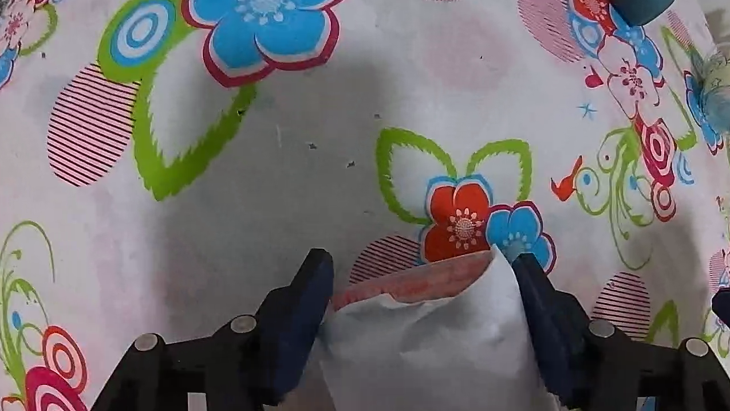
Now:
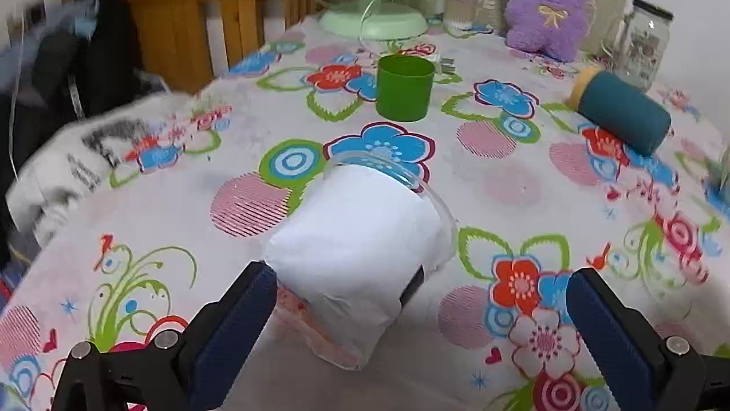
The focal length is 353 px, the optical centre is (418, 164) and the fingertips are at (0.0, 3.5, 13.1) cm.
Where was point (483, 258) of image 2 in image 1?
[414, 184]
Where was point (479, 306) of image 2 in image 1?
[405, 270]
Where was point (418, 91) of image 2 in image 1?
out of view
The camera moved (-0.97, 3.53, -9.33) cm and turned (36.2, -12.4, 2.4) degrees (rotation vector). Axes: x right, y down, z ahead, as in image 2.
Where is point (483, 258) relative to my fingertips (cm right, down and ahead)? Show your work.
Same point in image 1: (414, 184)
Lens distortion: small
Without the rotation = (414, 184) rotated by (-36.2, 12.4, -2.4) degrees = (512, 458)
Shift in y = 458 − 258 = 200 px
Pixels from centre = 458 − 164 = 294 px
Depth = (focal length × move down − pixels from centre × move ahead) ÷ shift = (353 × 3.53 − 294 × (-9.33)) ÷ 200 = (1246.09 − (-2743.02)) ÷ 200 = 3989.11 ÷ 200 = 19.9 cm
Right of the camera ≈ 3.8 cm
Down from the camera ≈ 5.5 cm
From the fingertips = (right, down, depth) − fingertips = (3.8, 5.5, 19.9) − (0.0, 3.5, 13.1) = (3.8, 2.0, 6.8) cm
Would the fingertips close on that exact spot? no
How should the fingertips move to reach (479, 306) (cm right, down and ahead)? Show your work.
Same point in image 1: (405, 270)
Lens distortion: small
Without the rotation = (405, 270) rotated by (-36.2, 12.4, -2.4) degrees = (515, 639)
Shift in y = 639 − 306 = 333 px
Pixels from centre = 639 − 164 = 475 px
Depth = (focal length × move down − pixels from centre × move ahead) ÷ shift = (353 × 3.53 − 475 × (-9.33)) ÷ 333 = (1246.09 − (-4431.75)) ÷ 333 = 5677.84 ÷ 333 = 17.1 cm
Right of the camera ≈ 3.1 cm
Down from the camera ≈ 7.4 cm
From the fingertips = (right, down, depth) − fingertips = (3.1, 7.4, 17.1) − (0.0, 3.5, 13.1) = (3.1, 3.9, 4.0) cm
Would the fingertips close on that exact spot? no
